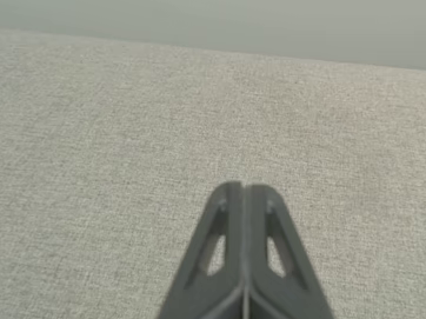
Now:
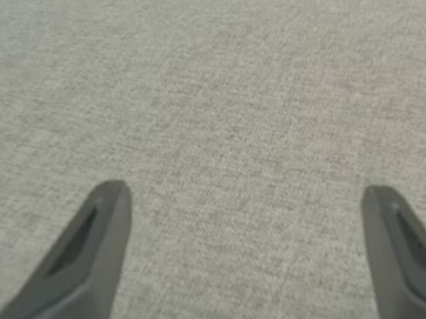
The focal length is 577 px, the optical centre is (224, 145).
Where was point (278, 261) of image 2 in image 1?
[84, 221]
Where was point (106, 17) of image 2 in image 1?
out of view
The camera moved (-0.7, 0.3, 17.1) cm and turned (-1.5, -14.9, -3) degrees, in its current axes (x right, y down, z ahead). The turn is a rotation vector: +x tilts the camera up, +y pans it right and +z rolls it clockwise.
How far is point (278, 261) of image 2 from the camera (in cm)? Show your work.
Match in image 1: (84, 221)
Lens distortion: small
Without the rotation = (84, 221) rotated by (1.5, 14.9, 3) degrees = (234, 200)
Parallax in y = 200 - 261 = -61 px
Pixels from centre = 200 - 145 = 55 px
Depth = (focal length * move down - pixels from centre * move ahead) / parallax = (577 * 0.3 - 55 * 17.1) / (-61) = (173.1 - 940.5) / (-61) = -767.4 / (-61) = 12.6 cm
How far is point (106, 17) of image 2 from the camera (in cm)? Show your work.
Match in image 1: out of view, so can't triangulate
Depth ~ 24.6 cm
